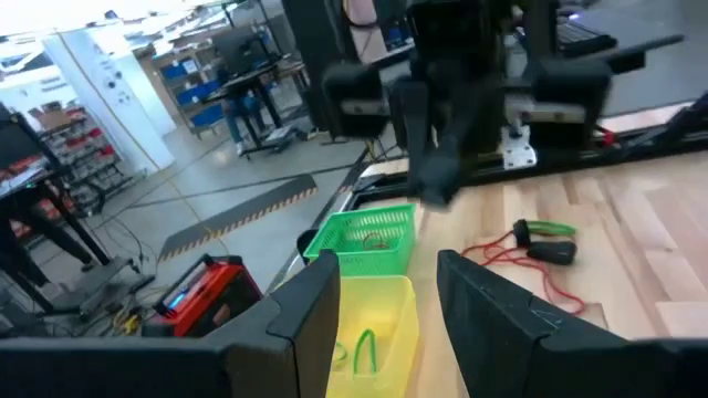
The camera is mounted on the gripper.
By how much should the gripper move forward to bring its tips level with the yellow basket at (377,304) in cm?
27.2 centimeters
In the eye-in-hand camera, how far vertically is the yellow basket from the gripper's approach line in cm?
down by 21.1 centimeters
